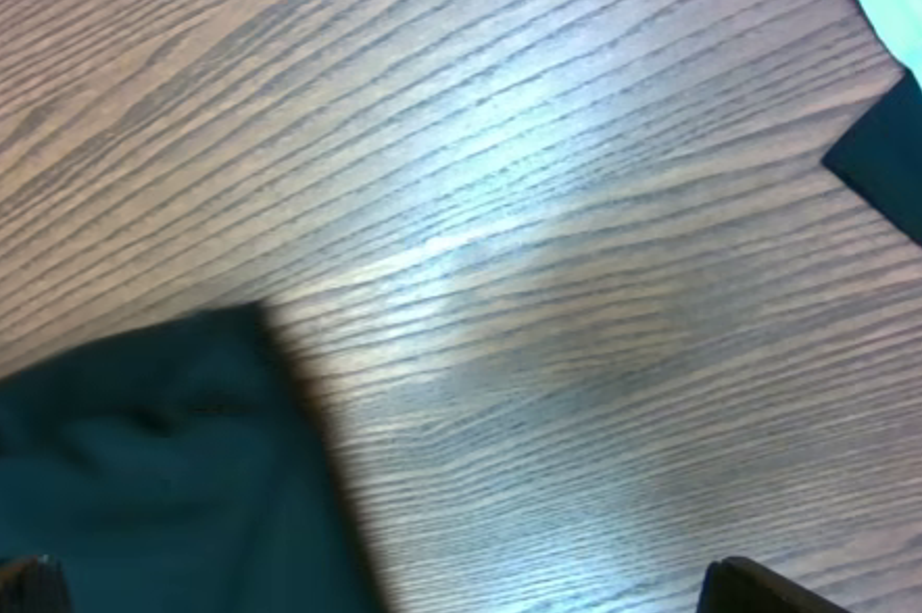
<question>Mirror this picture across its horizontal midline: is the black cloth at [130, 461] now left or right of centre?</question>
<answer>Left</answer>
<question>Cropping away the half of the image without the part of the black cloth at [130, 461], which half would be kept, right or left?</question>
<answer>Left</answer>
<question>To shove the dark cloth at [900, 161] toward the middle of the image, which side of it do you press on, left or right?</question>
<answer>Right</answer>
